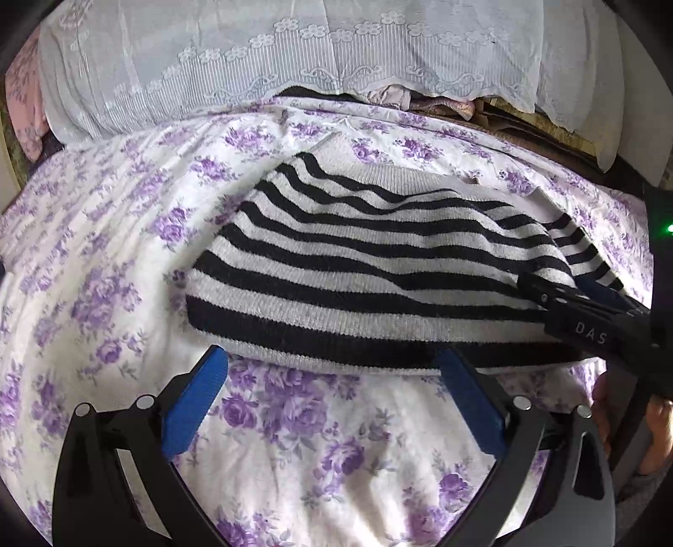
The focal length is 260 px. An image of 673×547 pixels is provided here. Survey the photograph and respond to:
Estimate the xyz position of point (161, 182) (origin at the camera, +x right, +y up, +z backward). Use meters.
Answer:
(-0.204, 0.114, -0.245)

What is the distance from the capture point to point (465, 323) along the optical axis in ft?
0.432

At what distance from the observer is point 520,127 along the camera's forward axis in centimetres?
42.8

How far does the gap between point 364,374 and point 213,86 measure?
2.089 feet

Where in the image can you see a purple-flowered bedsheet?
[105,236]

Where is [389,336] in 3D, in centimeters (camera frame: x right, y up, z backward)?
(2.9, -3.0, -12.9)

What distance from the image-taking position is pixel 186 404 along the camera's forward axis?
0.235 ft

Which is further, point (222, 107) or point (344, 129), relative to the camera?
point (222, 107)

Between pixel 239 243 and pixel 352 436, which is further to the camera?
pixel 239 243

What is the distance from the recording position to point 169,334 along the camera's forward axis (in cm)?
14.4

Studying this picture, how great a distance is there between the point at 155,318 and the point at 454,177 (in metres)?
0.355

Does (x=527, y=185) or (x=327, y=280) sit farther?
(x=527, y=185)

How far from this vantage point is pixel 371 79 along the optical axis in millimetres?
425

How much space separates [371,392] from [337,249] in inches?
3.81

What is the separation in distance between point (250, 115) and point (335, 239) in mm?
356

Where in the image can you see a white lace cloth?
(274, 55)

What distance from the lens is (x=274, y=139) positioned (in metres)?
0.326

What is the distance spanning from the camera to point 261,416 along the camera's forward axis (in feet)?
0.389

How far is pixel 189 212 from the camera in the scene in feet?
0.705

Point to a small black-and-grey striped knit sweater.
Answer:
(370, 269)
